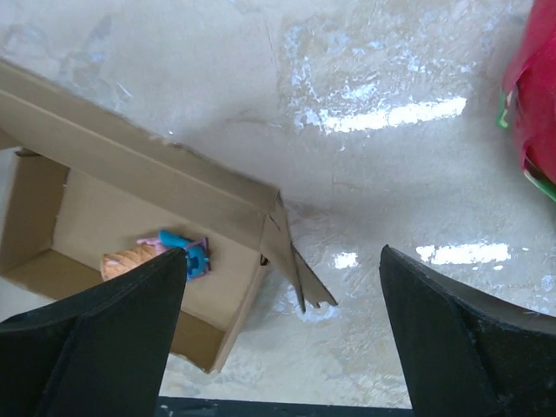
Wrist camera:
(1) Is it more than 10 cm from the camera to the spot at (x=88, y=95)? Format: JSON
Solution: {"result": true}
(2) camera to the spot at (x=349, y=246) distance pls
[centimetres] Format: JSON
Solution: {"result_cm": 25.3}
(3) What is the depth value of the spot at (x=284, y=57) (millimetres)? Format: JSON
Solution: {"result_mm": 247}
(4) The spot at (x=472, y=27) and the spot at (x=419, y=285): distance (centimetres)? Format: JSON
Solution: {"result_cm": 19.4}
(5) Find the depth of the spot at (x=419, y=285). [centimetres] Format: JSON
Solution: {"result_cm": 10.5}
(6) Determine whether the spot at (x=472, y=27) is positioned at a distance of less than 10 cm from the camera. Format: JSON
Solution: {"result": false}
